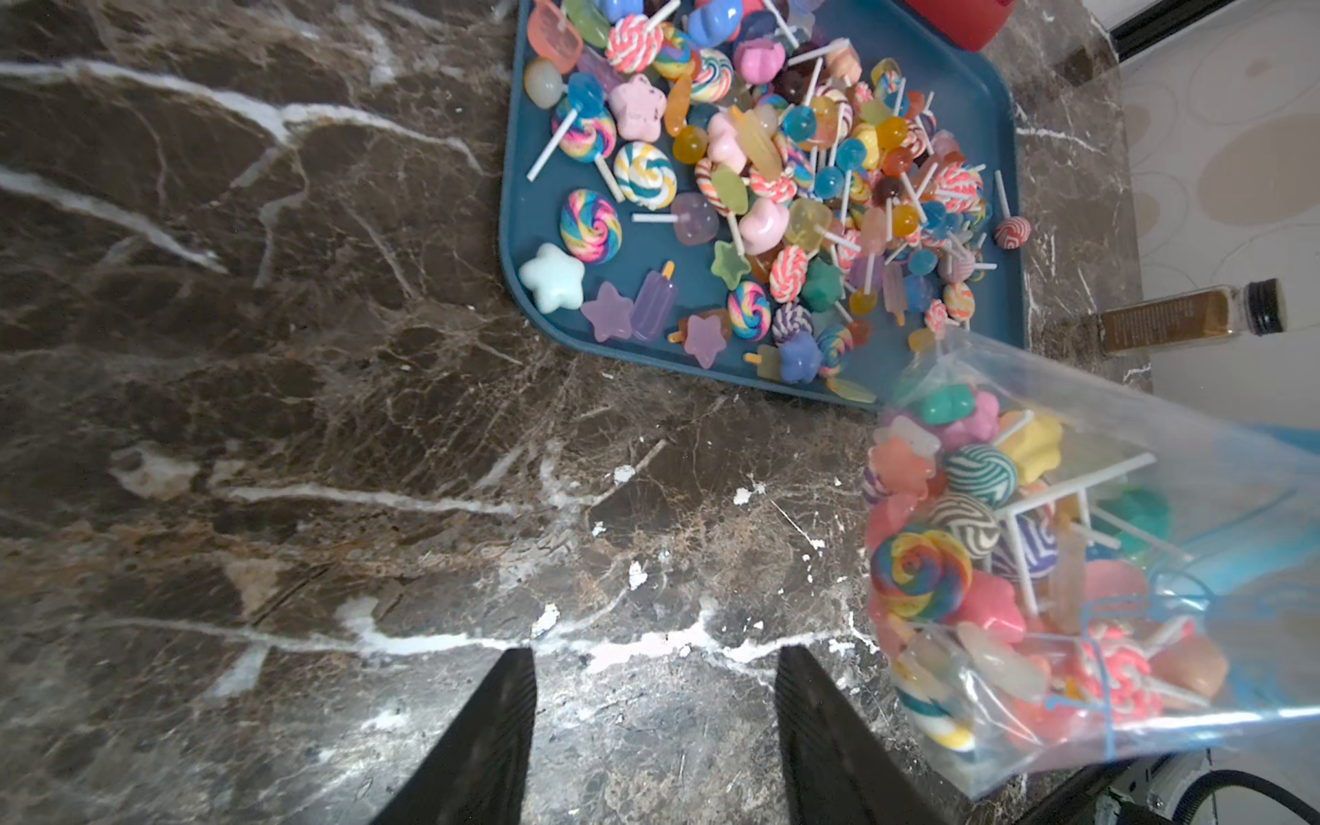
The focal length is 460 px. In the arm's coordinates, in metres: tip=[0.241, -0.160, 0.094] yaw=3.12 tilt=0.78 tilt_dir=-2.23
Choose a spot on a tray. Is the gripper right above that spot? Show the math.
Tray: at (951, 80)
Where the gripper would land: (535, 589)
Error right in the image ≈ 0.293 m
Error up in the image ≈ 0.306 m
Image right, in the arm's axes = (cos(yaw), sin(yaw)) = (cos(3.12), sin(3.12)) = (-1.000, 0.022)
Image up, in the arm's axes = (-sin(yaw), cos(yaw)) = (-0.022, -1.000)
Move = error right * image right + error up * image up = 0.293 * (-1.000, 0.022) + 0.306 * (-0.022, -1.000) = (-0.300, -0.300) m
Target = tip + move = (0.241, -0.160) + (-0.300, -0.300) = (-0.059, -0.460) m
Length of the move = sqrt((-0.300)^2 + (-0.300)^2) = 0.424 m
Lined up (within 0.02 m)? 0.424 >= 0.02, so no
